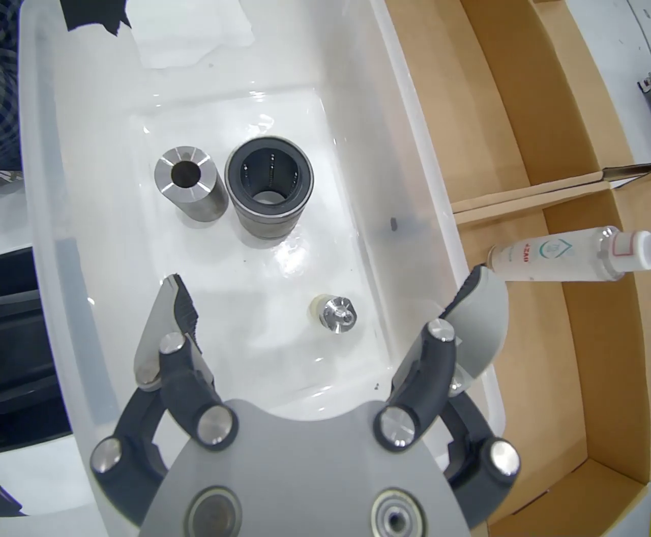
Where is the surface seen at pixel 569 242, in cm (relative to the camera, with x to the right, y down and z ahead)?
(19.7, -1.3, 17.2)

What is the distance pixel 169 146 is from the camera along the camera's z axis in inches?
8.01

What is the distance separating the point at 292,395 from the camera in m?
0.205

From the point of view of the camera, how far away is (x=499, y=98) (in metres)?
0.263

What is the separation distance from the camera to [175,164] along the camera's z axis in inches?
6.08

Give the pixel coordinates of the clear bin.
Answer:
(402,141)

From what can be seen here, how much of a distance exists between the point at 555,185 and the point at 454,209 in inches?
4.18

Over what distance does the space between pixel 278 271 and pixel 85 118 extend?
0.201m

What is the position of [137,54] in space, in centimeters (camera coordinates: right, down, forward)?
(-12.0, -14.0, 15.4)

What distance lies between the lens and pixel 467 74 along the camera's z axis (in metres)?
0.258

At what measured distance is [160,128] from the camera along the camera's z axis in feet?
0.666

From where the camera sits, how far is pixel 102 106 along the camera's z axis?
0.185m

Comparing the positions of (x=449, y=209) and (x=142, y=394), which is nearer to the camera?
(x=142, y=394)

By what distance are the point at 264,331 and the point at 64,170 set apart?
0.206 m

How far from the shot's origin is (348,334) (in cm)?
21.6

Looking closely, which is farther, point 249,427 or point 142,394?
point 142,394

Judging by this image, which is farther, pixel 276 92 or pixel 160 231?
pixel 276 92

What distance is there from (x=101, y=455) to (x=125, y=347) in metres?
0.154
